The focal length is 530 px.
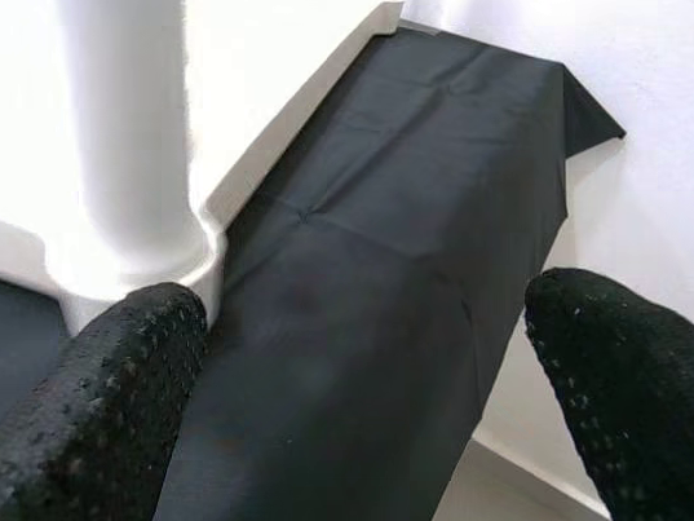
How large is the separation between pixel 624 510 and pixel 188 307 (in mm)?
73

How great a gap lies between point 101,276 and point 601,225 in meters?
0.632

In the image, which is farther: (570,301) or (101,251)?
(101,251)

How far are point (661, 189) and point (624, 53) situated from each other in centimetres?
15.8

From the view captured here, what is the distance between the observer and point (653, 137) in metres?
0.584

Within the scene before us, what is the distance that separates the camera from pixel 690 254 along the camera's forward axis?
0.626m

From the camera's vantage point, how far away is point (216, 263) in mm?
191

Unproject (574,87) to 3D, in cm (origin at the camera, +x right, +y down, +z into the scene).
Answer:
(25.0, -19.0, 58.3)

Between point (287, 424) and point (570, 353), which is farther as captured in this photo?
point (287, 424)

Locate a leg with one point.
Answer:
(127, 137)

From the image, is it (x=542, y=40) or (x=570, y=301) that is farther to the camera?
(x=542, y=40)

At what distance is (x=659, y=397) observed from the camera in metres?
0.069

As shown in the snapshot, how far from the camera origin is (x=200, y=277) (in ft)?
0.562

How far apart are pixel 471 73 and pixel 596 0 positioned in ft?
0.504

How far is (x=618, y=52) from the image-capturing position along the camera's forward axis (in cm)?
55.9

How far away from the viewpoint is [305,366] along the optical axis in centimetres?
18.7

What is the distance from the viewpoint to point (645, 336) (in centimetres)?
7.4

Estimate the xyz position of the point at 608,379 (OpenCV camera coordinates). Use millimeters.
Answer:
(38, 17, 78)
